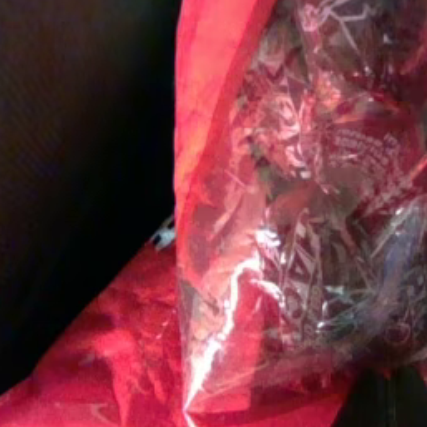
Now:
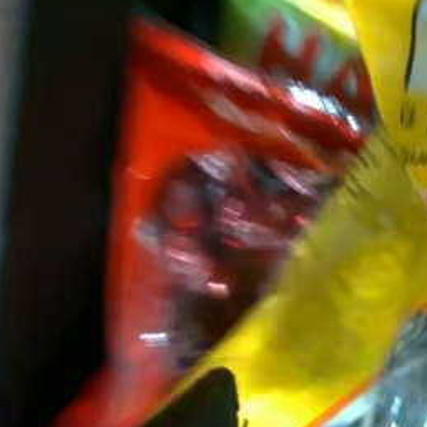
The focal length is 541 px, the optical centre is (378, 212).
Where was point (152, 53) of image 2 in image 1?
out of view
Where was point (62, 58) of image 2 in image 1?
out of view
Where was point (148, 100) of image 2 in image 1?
out of view
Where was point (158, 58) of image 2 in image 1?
out of view
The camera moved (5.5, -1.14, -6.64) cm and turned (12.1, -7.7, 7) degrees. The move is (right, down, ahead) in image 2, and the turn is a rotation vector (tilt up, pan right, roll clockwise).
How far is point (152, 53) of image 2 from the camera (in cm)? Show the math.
Match in image 1: out of view, so can't triangulate
Estimated depth ≈ 13.7 cm
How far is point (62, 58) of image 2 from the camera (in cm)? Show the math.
Match in image 1: out of view, so can't triangulate
Estimated depth ≈ 11.3 cm
